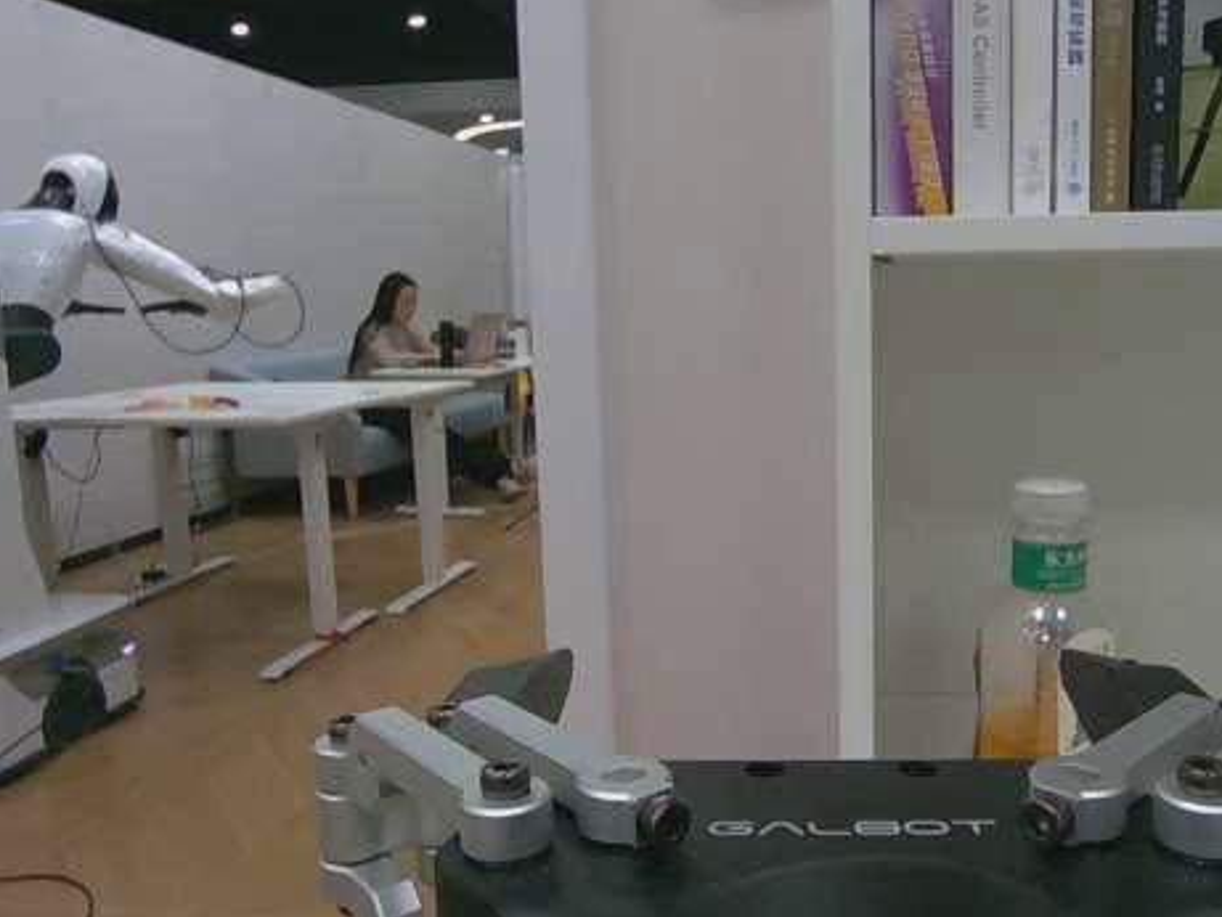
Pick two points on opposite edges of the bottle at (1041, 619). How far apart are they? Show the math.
True span ≈ 5.8 cm
Opposite edges: (992, 615), (1100, 625)
Span in pixels = √((1100 − 992)² + (625 − 615)²) = 108 px
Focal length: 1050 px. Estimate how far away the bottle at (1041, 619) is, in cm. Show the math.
Distance from the camera = focal length × true span ÷ span in pixels = 1050 × 5.8 ÷ 108 = 56.4 cm
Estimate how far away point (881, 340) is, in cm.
76.3
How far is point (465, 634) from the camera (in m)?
3.287
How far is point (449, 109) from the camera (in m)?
6.586
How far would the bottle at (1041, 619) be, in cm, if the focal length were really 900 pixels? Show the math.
Distance from the camera = focal length × true span ÷ span in pixels = 900 × 5.8 ÷ 108 = 48.3 cm
